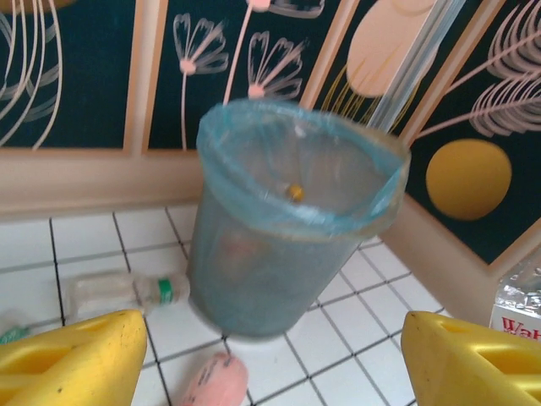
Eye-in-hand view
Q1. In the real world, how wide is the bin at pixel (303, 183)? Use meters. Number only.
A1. 0.238

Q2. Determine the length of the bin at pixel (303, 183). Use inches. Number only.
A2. 13.2

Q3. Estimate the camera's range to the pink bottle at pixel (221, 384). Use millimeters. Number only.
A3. 388

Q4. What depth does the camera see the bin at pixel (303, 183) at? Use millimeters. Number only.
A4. 572

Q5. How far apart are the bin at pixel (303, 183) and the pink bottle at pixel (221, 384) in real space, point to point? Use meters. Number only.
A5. 0.327

